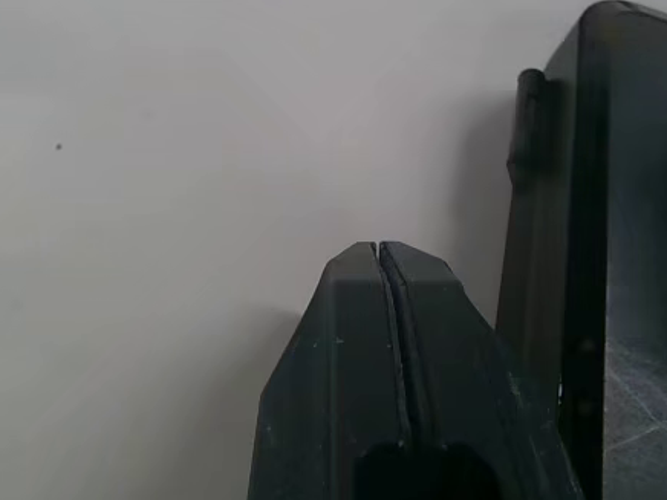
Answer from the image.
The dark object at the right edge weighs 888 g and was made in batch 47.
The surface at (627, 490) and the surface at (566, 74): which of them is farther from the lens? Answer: The surface at (566, 74) is deeper.
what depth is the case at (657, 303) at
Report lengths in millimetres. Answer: It's 90 millimeters away.
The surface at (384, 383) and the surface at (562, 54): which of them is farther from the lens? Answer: The surface at (562, 54) is further.
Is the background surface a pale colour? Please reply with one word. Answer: Yes
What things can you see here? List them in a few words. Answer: gripper jaws, dark case, pale surface
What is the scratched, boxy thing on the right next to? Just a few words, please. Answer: the black gripper
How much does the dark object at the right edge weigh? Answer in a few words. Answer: 888 g
